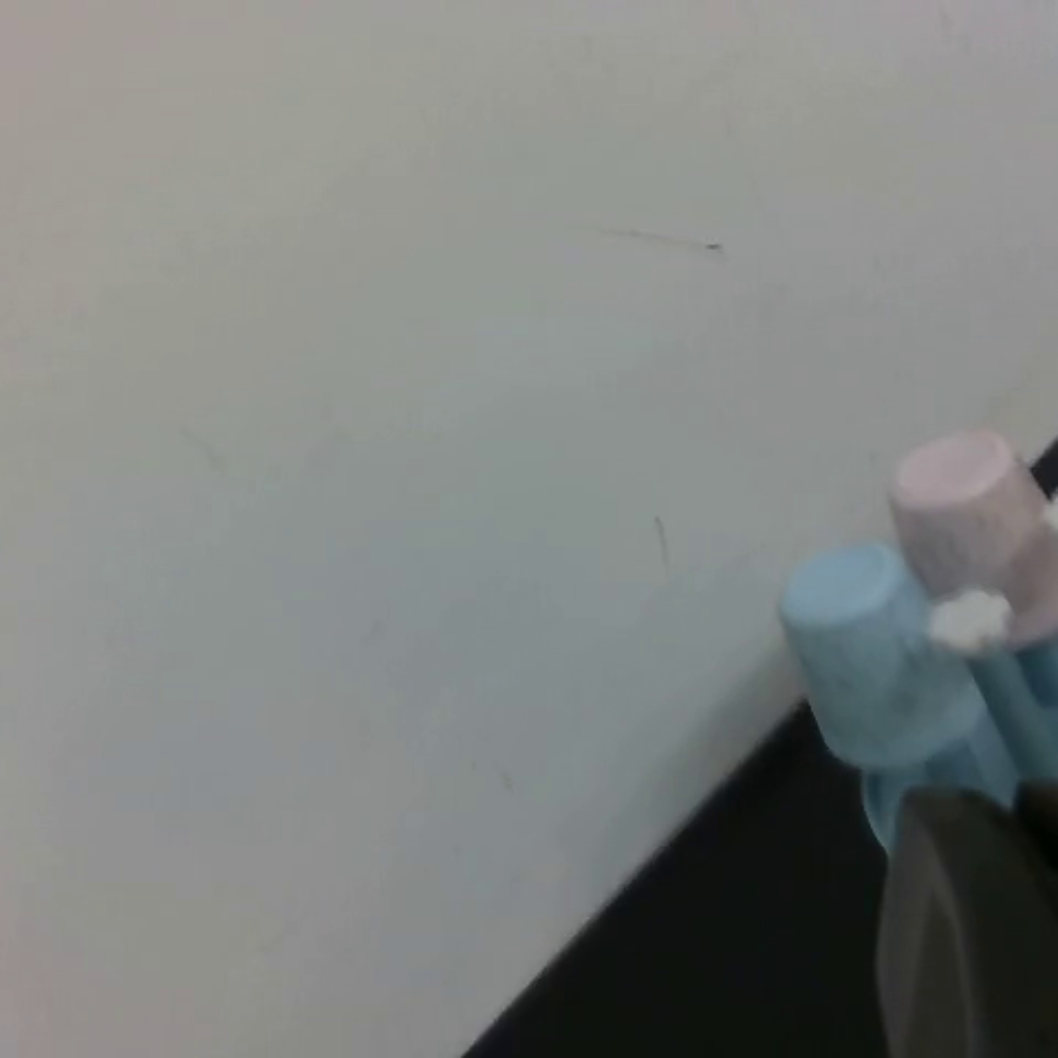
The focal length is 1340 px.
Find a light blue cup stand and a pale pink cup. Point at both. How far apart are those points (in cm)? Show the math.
Light blue cup stand: pixel (900, 706), depth ≈ 57.9 cm
Pale pink cup: pixel (964, 497), depth ≈ 55.0 cm
Offset across the image ≈ 9.1 cm
Depth offset = 57.9 - 55.0 = 2.9 cm
Total distance = sqrt(offset across the image^2 + depth offset^2) = sqrt(9.1^2 + 2.9^2) = 9.6 cm
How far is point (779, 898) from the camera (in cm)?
68.7
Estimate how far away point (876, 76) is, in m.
0.73
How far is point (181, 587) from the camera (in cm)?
58.9
